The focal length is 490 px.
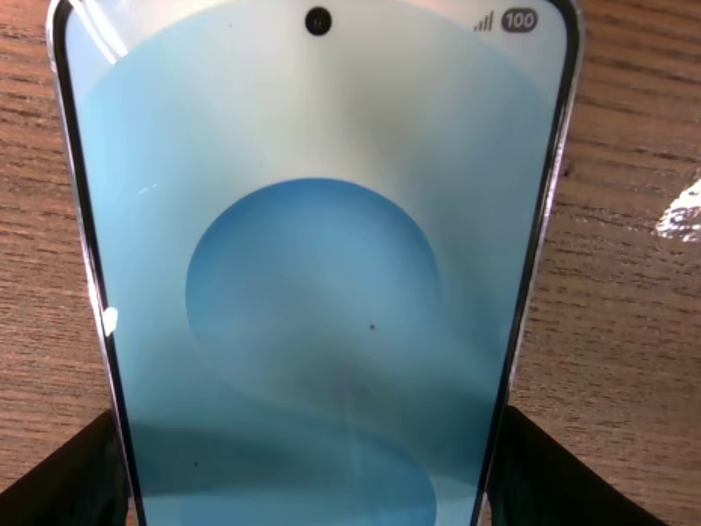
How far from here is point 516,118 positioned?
0.228 feet

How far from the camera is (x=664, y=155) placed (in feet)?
0.28

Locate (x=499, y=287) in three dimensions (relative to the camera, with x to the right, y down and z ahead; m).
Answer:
(0.023, 0.004, 0.079)

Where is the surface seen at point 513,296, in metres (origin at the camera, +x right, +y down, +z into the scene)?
(0.025, 0.005, 0.080)

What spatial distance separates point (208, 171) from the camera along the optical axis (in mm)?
67

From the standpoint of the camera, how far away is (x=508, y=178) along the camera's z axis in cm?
7.2

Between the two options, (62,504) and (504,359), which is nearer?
(62,504)

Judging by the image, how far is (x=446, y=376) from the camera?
0.08 meters

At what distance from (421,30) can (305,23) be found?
0.59 inches

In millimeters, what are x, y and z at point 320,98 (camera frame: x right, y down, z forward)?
(-4, -22, 66)

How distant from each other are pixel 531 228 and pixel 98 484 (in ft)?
0.25

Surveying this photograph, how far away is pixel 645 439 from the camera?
11.1 centimetres

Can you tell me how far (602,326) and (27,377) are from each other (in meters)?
0.11

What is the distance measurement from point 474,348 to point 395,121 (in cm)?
3.9

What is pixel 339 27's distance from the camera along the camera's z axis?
6.3 cm

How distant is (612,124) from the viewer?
0.08 m

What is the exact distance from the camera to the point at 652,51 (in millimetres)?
79

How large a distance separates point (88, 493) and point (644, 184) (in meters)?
0.10

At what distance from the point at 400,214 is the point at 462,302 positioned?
18 millimetres
